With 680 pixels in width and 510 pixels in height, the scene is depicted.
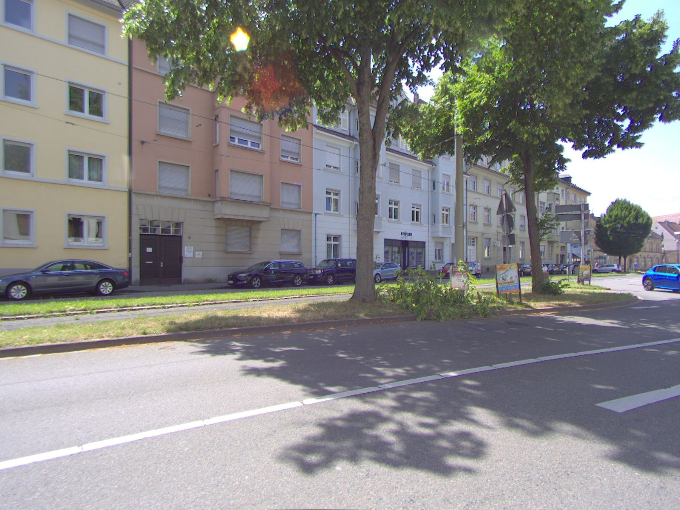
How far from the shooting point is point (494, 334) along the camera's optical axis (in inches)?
324

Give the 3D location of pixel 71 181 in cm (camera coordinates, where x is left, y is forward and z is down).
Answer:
(1274, 1927, -335)

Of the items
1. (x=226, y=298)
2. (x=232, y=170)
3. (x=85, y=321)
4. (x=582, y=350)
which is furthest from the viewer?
(x=232, y=170)

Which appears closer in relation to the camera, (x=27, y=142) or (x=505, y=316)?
(x=505, y=316)

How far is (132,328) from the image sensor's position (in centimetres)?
721

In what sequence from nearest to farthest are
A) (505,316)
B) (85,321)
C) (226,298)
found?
1. (85,321)
2. (505,316)
3. (226,298)

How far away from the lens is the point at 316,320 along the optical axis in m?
8.93

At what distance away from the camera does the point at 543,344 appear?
24.4 ft

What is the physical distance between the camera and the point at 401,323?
9.42m

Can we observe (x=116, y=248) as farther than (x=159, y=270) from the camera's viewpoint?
No

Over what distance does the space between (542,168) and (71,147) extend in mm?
22019

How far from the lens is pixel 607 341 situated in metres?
8.01

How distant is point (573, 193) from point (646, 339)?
8027 cm

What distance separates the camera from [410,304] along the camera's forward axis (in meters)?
11.3

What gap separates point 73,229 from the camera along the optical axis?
23.2m

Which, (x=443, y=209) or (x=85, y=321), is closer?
(x=85, y=321)

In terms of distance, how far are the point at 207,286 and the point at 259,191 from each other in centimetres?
731

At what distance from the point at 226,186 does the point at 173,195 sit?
10.2 feet

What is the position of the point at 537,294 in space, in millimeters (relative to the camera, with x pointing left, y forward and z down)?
(-7187, 15640, 1402)

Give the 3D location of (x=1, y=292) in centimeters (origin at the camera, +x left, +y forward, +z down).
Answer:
(1171, 1395, 123)

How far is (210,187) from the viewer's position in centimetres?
2469

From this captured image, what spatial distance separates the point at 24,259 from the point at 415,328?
59.5 ft

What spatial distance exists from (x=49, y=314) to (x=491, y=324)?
35.5ft
